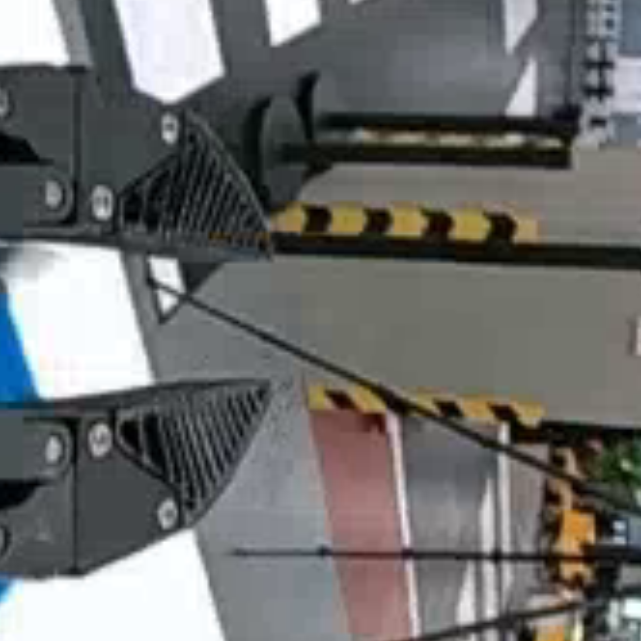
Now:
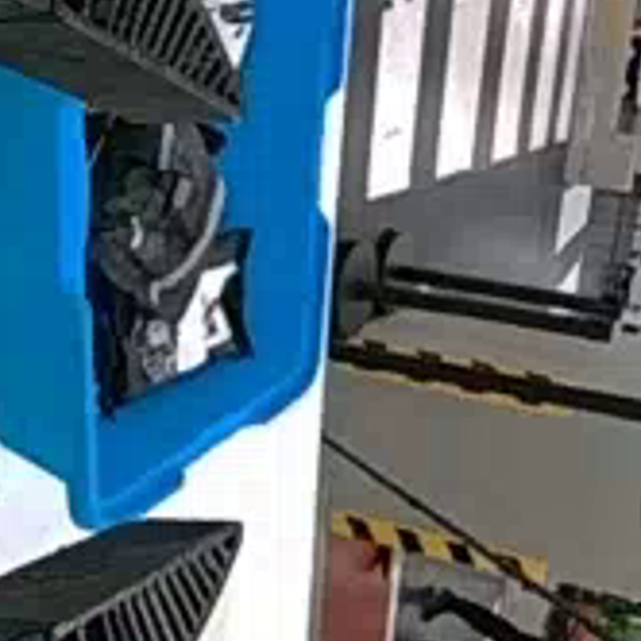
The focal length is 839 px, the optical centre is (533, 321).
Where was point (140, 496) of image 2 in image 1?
out of view
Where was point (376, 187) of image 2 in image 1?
[280, 29]
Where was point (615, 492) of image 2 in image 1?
[599, 330]
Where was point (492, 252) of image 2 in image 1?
[434, 72]
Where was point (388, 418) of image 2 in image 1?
[346, 285]
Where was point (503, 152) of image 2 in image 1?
out of view
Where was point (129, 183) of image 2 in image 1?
out of view
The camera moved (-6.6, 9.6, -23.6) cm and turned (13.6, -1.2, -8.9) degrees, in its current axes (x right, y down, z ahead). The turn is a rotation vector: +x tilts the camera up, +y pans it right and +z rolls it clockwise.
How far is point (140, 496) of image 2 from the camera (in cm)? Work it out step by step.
Same point in image 1: out of view, so can't triangulate
Estimated depth ~ 40.8 cm
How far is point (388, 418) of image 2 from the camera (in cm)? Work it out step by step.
Same point in image 1: (346, 285)
Lens distortion: small
Corrected for the turn = (346, 285) rotated by (-13.6, 1.2, 8.9) degrees = (354, 457)
Disparity in y = 457 - 418 = 39 px
Pixels from centre = 457 - 321 = 136 px
Depth = (focal length * move down - pixels from centre * move ahead) / disparity = (839 * 9.6 - 136 * (-23.6)) / 39 = (8054.4 - (-3209.6)) / 39 = 11264 / 39 = 288.8 cm
